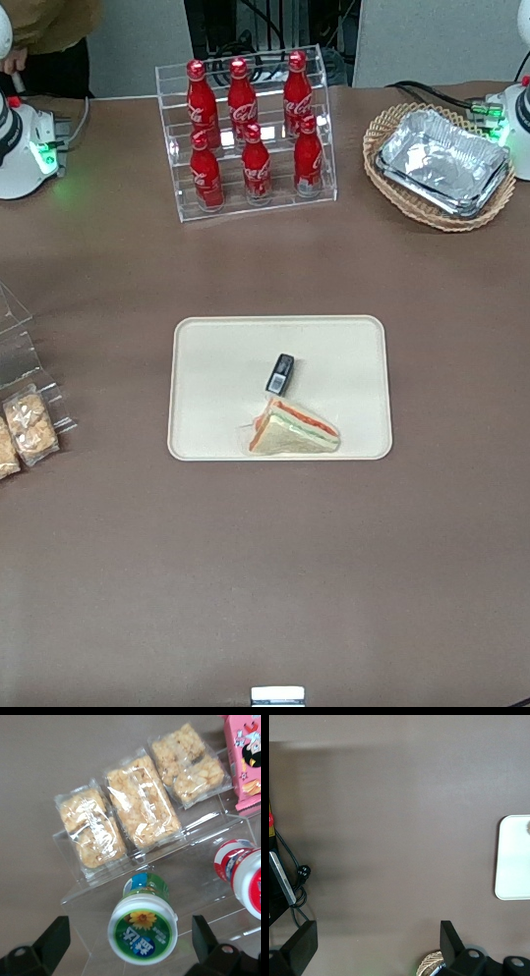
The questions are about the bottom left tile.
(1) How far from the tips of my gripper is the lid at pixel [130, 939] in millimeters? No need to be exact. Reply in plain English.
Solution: Straight-line range from the fingertips to the lid at pixel [130, 939]: 20 mm.
